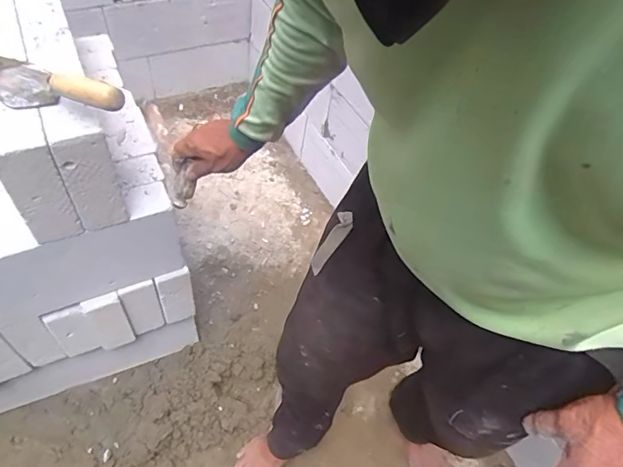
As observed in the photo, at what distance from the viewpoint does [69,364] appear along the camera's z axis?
99.7 cm

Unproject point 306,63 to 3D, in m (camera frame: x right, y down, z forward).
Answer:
(-0.007, -0.203, 0.550)

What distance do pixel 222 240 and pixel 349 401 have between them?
621mm

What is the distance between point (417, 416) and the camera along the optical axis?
0.94 m

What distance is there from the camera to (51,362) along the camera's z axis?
3.152 feet

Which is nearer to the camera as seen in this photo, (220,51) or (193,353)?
(193,353)

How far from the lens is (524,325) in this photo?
40.1 cm

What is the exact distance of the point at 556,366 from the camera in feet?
1.51

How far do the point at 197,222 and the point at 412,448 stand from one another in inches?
34.50

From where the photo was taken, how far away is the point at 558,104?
0.21m

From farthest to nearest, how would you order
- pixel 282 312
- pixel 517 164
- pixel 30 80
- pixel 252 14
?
pixel 252 14 → pixel 282 312 → pixel 30 80 → pixel 517 164

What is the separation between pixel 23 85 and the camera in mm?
621

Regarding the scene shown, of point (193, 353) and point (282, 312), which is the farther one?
point (282, 312)

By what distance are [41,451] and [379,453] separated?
809mm

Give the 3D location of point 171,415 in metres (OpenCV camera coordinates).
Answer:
(-0.330, 0.428, 1.057)

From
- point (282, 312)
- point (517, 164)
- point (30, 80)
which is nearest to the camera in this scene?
point (517, 164)

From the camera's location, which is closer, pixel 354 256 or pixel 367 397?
pixel 354 256

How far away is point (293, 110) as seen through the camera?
62.9cm

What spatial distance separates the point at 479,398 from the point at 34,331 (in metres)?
0.80

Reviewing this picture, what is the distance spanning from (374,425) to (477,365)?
2.365 ft

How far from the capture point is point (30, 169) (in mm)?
590

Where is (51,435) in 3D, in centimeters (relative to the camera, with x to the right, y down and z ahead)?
(-63.3, 49.1, 106.8)

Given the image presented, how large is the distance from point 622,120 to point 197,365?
3.628ft
